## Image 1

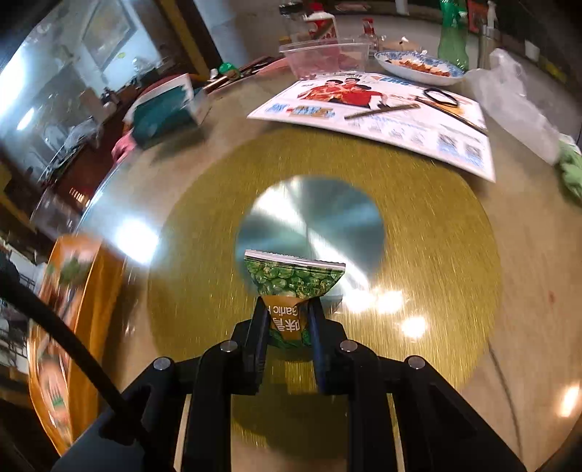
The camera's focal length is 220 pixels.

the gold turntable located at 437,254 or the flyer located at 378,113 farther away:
the flyer
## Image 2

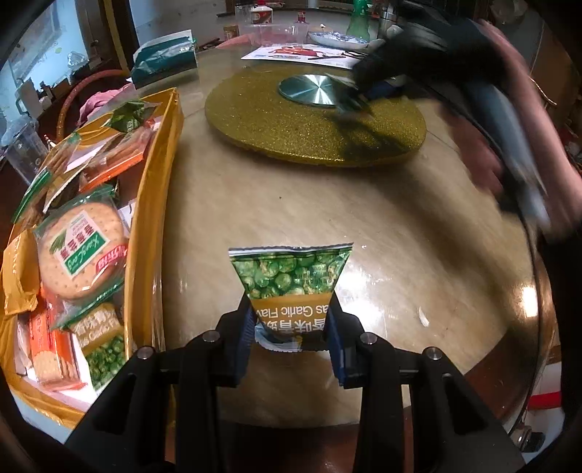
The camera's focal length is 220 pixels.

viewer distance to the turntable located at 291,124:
224 mm
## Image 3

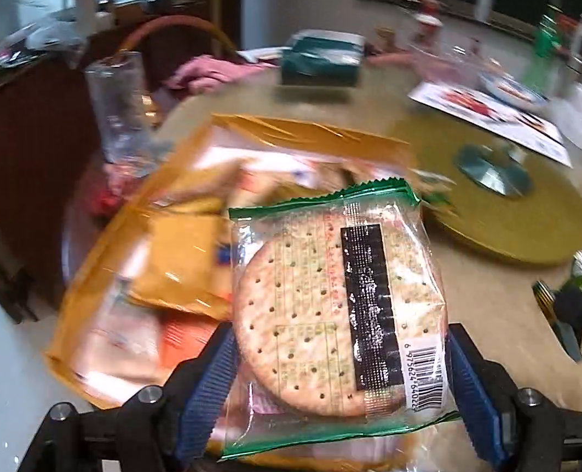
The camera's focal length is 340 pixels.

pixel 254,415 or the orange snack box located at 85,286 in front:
pixel 254,415
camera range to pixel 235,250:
129 mm
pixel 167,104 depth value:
588 mm
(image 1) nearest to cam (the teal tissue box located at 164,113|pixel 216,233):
pixel 216,233
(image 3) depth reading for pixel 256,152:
375 mm
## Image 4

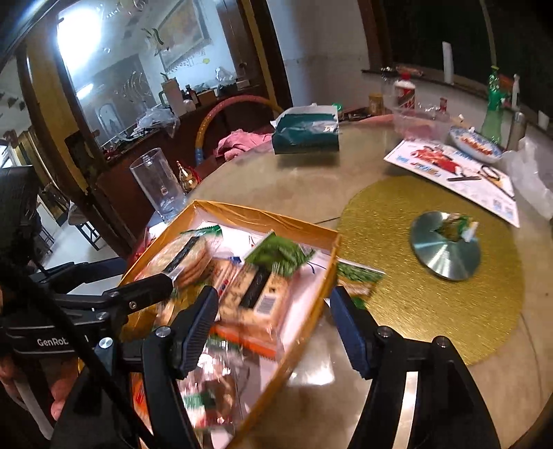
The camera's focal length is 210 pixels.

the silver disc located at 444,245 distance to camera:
211 mm
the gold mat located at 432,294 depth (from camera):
185 mm
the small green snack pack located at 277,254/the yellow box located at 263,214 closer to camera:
the small green snack pack
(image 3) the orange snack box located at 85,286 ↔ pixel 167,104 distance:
487 mm
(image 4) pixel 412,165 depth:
333 mm
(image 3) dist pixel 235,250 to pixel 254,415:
62 mm
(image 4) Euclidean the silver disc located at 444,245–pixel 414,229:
49 mm
